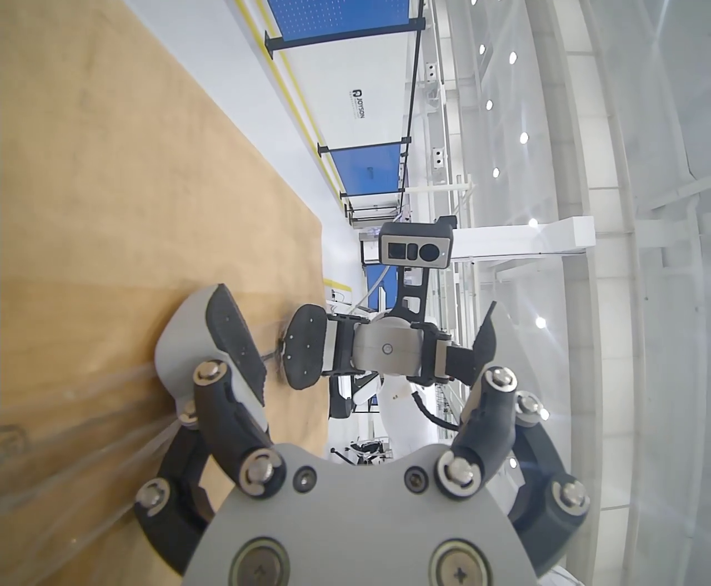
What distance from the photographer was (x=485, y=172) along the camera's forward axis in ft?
18.734

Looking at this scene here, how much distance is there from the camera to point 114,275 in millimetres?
72

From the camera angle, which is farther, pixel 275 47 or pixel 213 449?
pixel 275 47

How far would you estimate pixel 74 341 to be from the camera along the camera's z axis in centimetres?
6.1

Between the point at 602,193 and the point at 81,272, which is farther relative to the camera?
the point at 602,193

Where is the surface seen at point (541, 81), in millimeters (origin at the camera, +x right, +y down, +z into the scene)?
(3043, -3599, 4179)

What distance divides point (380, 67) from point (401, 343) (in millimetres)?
2549

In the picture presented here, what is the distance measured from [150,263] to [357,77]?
2696 mm

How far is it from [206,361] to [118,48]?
0.310 ft

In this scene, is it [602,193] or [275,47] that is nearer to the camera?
[275,47]

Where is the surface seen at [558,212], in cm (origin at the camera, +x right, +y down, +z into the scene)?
(324.3, -133.8, 425.0)

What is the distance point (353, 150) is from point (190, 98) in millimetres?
3433

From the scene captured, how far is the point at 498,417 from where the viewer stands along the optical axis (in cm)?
7.2

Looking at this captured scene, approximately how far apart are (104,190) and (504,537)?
0.125m

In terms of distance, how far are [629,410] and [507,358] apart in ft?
19.001

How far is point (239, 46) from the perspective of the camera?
1557 mm

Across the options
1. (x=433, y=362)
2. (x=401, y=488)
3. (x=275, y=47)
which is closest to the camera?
(x=401, y=488)

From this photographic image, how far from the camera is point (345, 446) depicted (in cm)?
372.9

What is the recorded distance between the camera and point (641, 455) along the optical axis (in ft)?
11.949

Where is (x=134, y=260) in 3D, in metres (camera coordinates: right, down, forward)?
(-0.069, -0.010, 0.078)

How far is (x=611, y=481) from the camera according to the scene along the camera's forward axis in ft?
12.516

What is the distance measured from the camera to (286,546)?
4.7 cm

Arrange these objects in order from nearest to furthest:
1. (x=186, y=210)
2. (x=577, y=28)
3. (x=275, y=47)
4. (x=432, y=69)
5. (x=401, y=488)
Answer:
(x=401, y=488)
(x=186, y=210)
(x=275, y=47)
(x=577, y=28)
(x=432, y=69)
